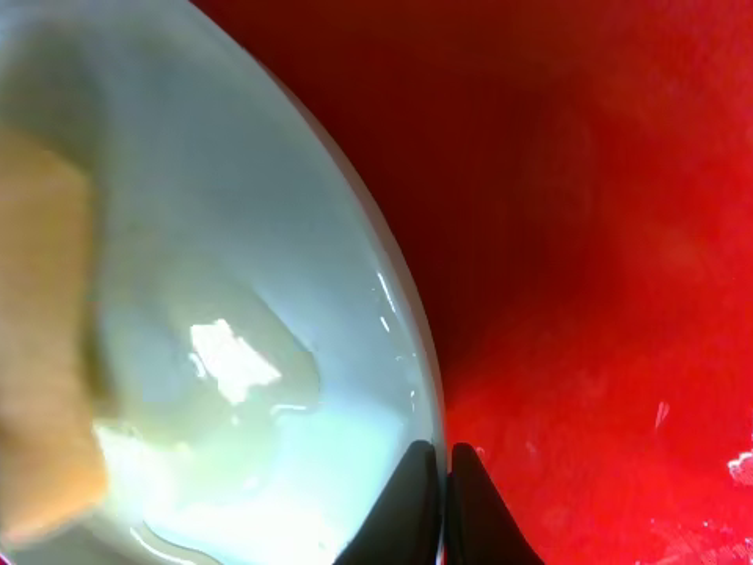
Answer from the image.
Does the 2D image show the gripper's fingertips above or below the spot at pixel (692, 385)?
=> The gripper's fingertips appear below the spot at pixel (692, 385) in the 2D image.
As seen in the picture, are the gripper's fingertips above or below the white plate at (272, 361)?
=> The gripper's fingertips appear below the white plate at (272, 361) in the picture.
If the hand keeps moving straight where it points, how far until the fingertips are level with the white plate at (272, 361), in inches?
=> About 1.1 inches.
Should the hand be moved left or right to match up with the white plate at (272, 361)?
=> The white plate at (272, 361)? left.
